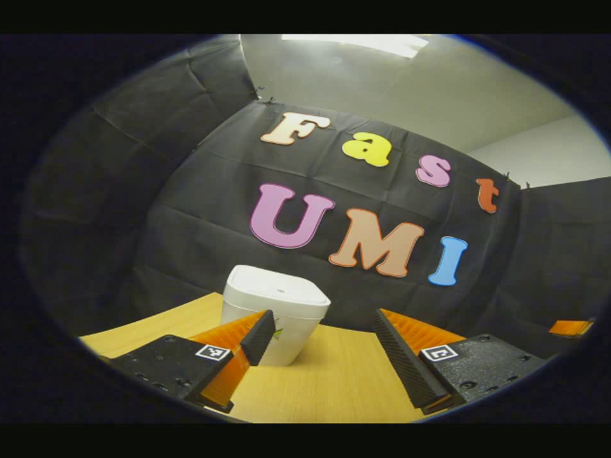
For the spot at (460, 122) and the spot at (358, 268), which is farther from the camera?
the spot at (460, 122)
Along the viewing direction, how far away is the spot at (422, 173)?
0.747 meters
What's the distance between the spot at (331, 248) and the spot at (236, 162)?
0.581 meters
